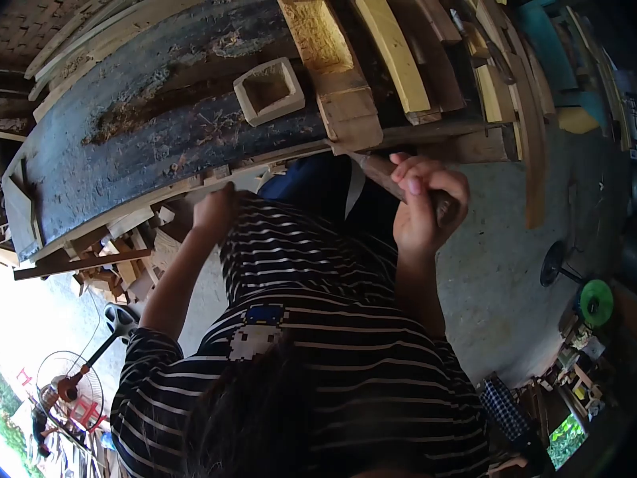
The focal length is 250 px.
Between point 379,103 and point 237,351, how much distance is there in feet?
1.458

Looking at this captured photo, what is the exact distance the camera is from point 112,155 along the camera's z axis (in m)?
0.367

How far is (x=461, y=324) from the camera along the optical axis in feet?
4.799

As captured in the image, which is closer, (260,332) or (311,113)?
(260,332)

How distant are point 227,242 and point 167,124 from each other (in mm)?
268

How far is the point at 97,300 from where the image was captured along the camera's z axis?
46.65 inches

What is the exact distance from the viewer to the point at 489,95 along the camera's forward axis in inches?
14.00

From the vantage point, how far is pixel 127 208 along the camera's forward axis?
18.95 inches

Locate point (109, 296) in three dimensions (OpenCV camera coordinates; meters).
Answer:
(-1.243, 0.350, 1.036)

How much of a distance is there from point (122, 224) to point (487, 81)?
150.6 cm

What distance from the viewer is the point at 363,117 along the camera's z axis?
0.359m

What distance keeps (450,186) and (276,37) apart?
0.418 metres

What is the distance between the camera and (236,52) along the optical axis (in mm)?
354

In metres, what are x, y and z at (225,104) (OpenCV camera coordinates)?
(-0.163, -0.244, 0.369)

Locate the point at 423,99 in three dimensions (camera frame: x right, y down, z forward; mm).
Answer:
(178, -229, 332)

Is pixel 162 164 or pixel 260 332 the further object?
pixel 162 164

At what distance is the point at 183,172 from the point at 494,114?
646 millimetres

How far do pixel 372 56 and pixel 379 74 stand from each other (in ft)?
0.127

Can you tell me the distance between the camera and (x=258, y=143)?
0.394m

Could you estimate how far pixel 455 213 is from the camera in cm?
20.2
